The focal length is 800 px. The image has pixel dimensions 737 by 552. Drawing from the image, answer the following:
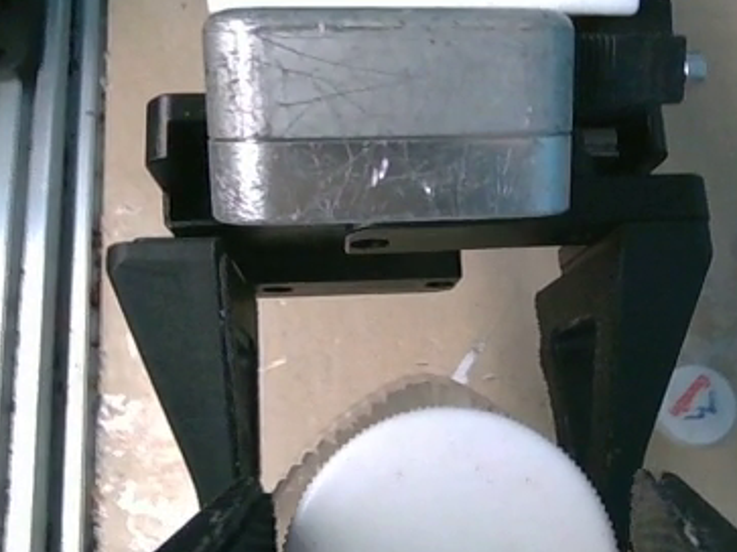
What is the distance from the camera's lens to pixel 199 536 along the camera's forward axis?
7.9 cm

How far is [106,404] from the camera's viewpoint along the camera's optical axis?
0.35 meters

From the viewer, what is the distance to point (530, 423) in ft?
1.06

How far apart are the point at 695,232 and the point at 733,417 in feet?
0.65

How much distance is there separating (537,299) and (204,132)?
0.318ft

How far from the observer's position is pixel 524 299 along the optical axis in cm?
34.0

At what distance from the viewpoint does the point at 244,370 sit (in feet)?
0.51

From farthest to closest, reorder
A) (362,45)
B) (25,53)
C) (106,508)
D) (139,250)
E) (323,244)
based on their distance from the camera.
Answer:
(25,53) > (106,508) > (323,244) > (139,250) > (362,45)

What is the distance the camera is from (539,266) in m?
0.34

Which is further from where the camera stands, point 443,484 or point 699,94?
point 699,94

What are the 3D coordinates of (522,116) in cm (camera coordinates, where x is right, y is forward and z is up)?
(1.7, 8.5, 1.7)

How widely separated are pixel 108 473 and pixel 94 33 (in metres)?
0.23

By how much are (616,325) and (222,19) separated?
3.79 inches

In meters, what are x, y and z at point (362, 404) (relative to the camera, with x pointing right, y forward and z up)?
(-0.002, 0.335, -0.053)

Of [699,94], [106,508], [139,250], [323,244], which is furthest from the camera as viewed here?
[699,94]

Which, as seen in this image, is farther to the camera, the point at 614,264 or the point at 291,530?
the point at 614,264

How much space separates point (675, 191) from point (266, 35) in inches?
3.70

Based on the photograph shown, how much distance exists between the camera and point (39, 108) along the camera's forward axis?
40.9cm

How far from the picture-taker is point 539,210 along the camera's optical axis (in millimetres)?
88

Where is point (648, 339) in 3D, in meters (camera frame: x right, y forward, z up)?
(0.054, 0.148, -0.012)

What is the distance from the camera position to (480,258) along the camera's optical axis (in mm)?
349

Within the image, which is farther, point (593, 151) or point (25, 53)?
point (25, 53)
